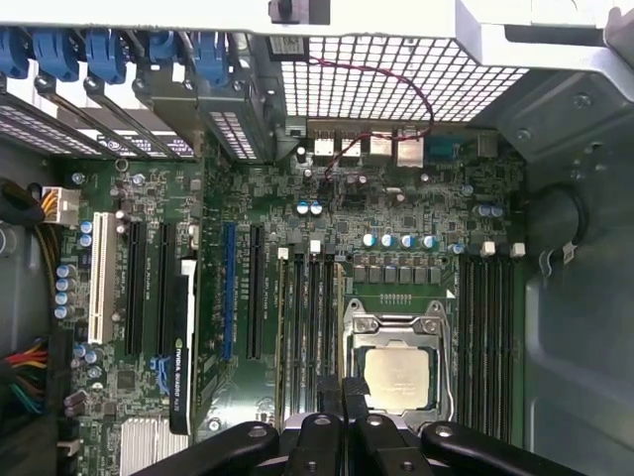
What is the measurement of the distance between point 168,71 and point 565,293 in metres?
0.248

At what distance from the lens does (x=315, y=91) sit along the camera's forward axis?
201mm

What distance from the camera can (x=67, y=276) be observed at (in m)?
0.259

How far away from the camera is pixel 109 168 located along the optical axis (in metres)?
0.270

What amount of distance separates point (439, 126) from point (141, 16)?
18.0cm

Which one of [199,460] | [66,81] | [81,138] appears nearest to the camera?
[199,460]

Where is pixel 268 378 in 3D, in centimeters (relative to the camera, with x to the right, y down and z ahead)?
(-3.1, 9.1, 26.6)

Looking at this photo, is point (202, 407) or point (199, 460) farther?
point (202, 407)

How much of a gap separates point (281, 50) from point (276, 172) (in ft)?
0.451

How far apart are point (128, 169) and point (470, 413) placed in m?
0.289

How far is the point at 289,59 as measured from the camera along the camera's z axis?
146mm

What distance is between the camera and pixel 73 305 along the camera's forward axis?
0.866ft

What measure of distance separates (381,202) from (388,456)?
0.203m

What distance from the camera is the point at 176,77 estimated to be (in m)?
0.164

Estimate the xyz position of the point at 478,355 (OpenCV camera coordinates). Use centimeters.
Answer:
(11.2, 7.6, 26.7)

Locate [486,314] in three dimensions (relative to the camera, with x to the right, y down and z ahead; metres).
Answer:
(0.119, 0.049, 0.271)

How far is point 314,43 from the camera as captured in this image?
15.0 centimetres

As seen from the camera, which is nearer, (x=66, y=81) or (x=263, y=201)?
(x=66, y=81)

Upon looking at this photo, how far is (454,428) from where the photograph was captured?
0.337ft

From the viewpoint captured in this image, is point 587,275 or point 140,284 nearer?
point 587,275

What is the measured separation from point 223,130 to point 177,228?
0.095 m

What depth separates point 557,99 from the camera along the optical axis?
7.00 inches

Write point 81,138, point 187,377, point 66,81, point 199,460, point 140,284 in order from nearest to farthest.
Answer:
point 199,460 → point 66,81 → point 187,377 → point 81,138 → point 140,284
